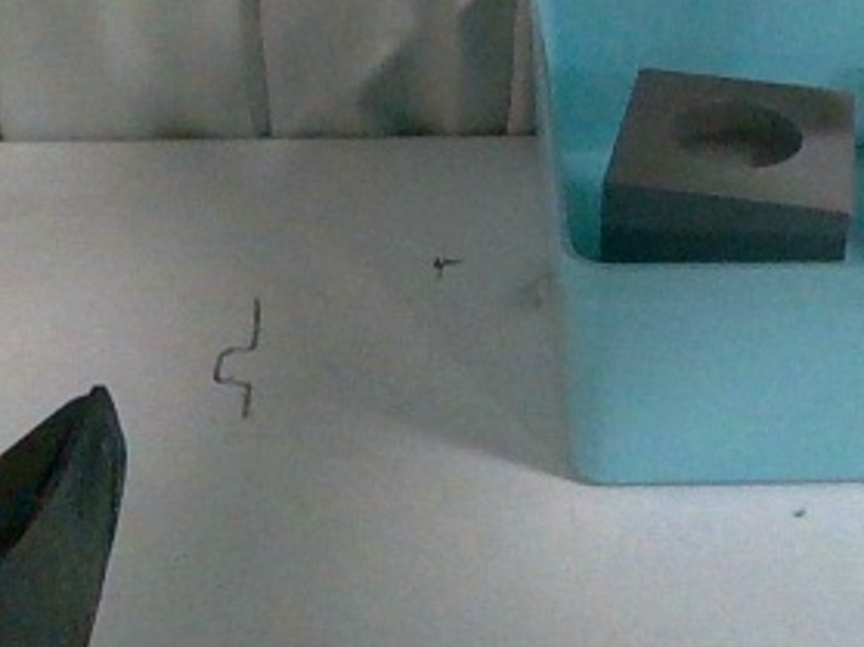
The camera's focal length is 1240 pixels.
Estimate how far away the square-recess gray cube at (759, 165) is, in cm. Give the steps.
Real size ≈ 8.6 cm
Edge pixels: (611, 165), (853, 165)
Size in pixels = 853 - 611 = 242 px
Depth = focal length * real size / size in pixels = 1240 * 8.6 / 242 = 44.1 cm
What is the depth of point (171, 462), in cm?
44.6
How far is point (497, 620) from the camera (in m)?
0.390
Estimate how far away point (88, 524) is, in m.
0.093
